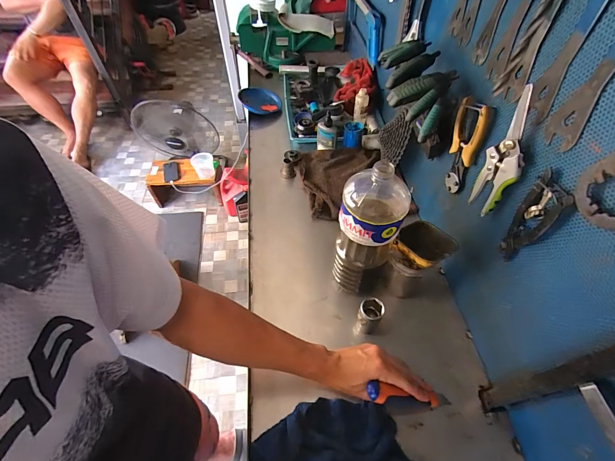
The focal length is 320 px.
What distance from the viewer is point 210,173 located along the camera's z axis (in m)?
1.880

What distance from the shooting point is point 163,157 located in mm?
2141

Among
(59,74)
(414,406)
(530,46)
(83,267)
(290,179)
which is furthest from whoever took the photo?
(59,74)

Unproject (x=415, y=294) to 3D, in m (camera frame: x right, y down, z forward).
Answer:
(0.225, 0.132, 0.659)

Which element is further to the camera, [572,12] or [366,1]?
[366,1]

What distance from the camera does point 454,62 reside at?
0.577m

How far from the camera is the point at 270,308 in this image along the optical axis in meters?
0.635

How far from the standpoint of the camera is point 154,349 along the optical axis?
644mm

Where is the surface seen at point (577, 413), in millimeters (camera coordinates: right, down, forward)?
(327, 222, 385)

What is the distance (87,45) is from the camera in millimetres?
1959

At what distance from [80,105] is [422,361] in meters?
2.656

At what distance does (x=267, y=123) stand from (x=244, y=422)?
1.155 meters

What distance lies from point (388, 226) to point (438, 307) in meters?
0.277

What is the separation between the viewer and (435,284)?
673mm

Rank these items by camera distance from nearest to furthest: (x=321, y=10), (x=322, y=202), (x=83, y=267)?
1. (x=83, y=267)
2. (x=322, y=202)
3. (x=321, y=10)

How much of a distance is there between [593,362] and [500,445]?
0.251 m

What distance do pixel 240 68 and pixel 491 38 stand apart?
1.144m

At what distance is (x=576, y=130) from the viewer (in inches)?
13.84

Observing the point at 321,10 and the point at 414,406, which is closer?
the point at 414,406

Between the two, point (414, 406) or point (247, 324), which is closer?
point (247, 324)

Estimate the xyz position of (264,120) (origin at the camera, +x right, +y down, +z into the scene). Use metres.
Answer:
(-0.146, -0.372, 1.069)

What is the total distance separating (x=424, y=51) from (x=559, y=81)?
27.0cm

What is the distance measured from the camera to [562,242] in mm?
394
